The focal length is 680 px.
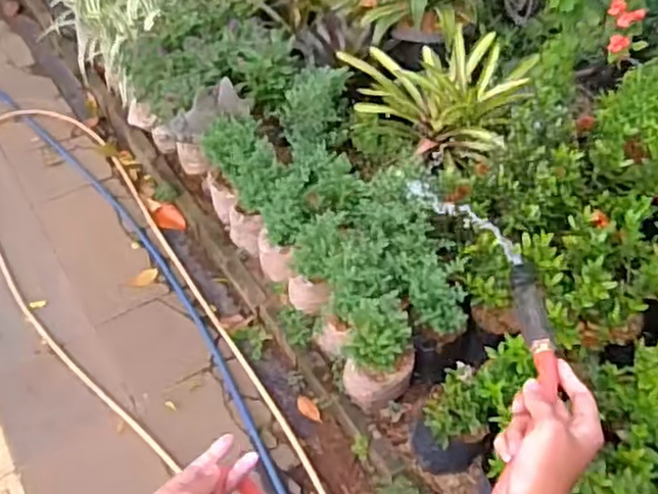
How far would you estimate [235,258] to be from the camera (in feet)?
6.139

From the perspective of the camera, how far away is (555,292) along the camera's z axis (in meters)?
1.498

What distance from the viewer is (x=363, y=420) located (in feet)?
5.178

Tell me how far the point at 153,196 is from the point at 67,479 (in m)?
0.916

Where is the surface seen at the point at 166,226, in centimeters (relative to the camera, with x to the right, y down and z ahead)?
(-49.9, -6.4, 208.7)

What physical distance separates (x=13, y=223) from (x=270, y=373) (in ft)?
3.125

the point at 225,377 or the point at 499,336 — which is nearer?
the point at 499,336

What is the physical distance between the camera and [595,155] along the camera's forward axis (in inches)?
65.65

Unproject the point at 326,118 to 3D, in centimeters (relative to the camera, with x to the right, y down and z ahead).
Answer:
(-0.7, -36.5, 194.4)

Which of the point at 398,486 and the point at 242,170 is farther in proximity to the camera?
the point at 242,170

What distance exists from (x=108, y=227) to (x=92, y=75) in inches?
27.45

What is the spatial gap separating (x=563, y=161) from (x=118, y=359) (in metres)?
1.220

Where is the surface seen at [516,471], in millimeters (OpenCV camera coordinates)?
(140, 168, 509)

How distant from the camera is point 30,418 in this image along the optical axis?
162.9cm

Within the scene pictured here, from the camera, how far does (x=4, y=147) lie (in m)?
2.306

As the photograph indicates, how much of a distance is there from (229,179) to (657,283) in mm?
1109

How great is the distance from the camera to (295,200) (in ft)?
5.729

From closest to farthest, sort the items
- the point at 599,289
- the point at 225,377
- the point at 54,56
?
the point at 599,289 → the point at 225,377 → the point at 54,56

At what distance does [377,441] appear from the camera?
1.540 meters

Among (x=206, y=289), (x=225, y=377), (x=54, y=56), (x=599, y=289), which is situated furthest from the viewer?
(x=54, y=56)

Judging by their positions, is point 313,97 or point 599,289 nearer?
point 599,289

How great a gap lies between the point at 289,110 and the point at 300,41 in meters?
0.372

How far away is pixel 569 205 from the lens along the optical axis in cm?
164.6
